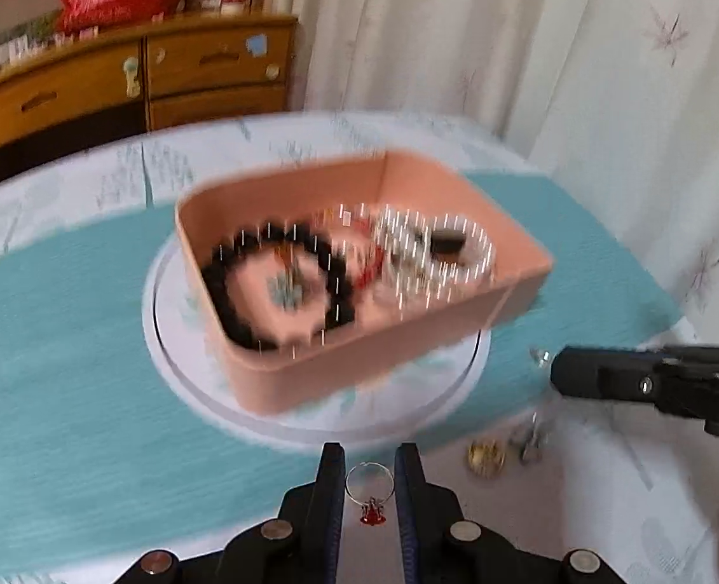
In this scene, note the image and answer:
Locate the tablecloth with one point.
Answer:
(16, 404)

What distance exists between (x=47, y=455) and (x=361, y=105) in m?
0.69

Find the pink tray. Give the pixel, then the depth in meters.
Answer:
[365, 366], 0.169 meters

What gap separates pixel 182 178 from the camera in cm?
28.4

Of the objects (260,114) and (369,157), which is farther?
(260,114)

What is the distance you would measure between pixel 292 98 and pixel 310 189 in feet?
2.59

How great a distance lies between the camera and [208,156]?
31.4 centimetres

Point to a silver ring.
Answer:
[369, 483]

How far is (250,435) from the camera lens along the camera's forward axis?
6.06 inches

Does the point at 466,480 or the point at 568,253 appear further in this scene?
the point at 568,253

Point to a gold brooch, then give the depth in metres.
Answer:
(486, 458), 0.161 metres

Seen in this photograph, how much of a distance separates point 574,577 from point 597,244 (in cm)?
36.2

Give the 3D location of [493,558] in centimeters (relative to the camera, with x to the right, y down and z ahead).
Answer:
(2.7, 5.2, 6.1)

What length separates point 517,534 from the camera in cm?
13.8

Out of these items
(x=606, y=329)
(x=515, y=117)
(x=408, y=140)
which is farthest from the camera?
(x=515, y=117)

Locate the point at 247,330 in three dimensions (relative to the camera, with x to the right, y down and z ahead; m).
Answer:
(-0.052, 0.017, 0.178)

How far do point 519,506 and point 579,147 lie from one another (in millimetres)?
394

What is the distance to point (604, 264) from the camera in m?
0.31

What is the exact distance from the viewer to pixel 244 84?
2.650 feet

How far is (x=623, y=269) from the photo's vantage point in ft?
1.04

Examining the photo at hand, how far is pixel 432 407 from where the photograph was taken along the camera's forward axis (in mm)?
179
